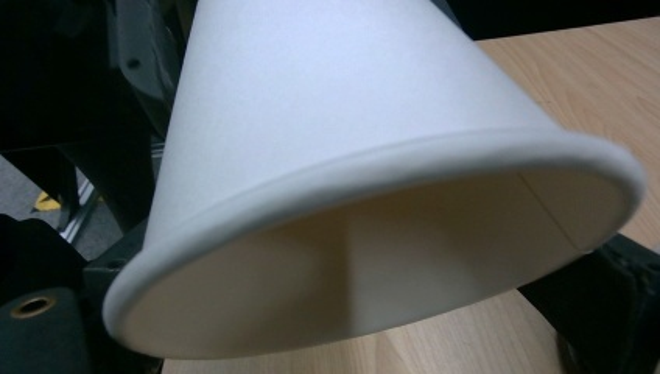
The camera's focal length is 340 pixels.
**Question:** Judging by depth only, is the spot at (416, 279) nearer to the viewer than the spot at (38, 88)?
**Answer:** yes

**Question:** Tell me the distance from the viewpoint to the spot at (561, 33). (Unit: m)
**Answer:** 0.436 meters

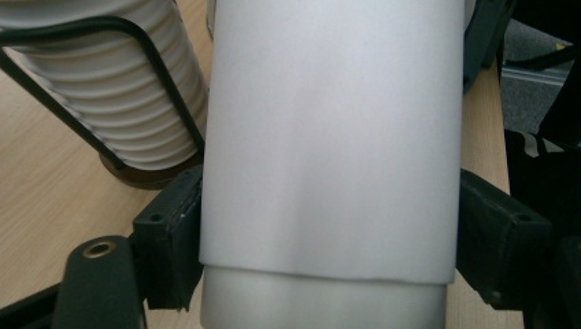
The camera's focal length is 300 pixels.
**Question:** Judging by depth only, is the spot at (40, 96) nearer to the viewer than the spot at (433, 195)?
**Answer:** no

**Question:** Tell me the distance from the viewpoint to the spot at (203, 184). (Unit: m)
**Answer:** 0.075 meters

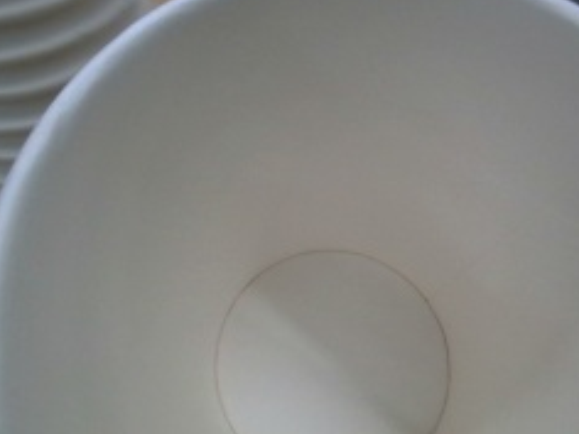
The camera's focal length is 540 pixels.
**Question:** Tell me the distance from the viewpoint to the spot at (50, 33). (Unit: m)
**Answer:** 0.167 meters

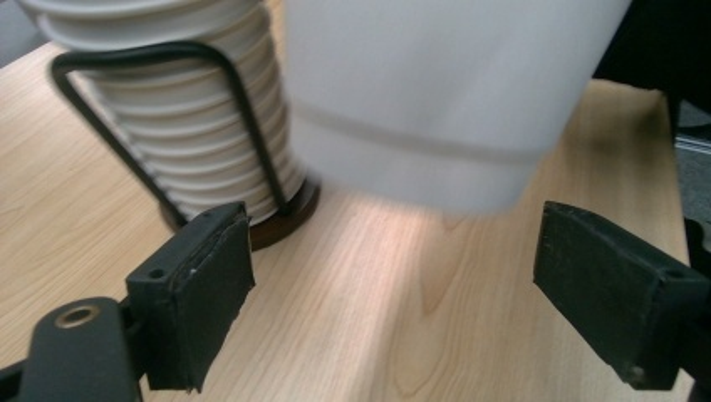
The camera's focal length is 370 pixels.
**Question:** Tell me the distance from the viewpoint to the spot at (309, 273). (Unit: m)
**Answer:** 0.212 meters

